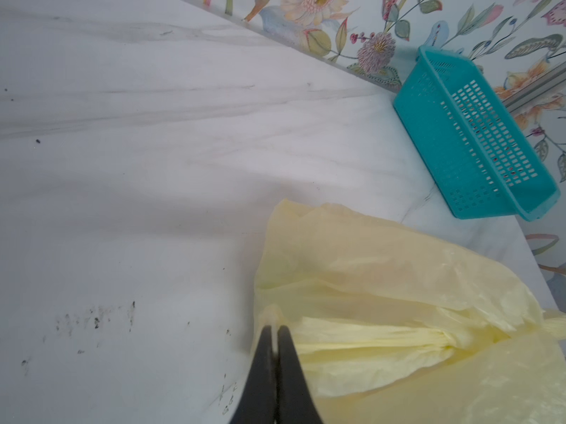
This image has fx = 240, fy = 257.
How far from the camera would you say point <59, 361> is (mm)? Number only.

170

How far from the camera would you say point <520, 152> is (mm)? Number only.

540

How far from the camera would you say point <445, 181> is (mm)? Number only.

475

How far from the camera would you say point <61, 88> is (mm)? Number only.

232

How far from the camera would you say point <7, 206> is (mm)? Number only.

185

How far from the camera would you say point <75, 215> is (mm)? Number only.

203

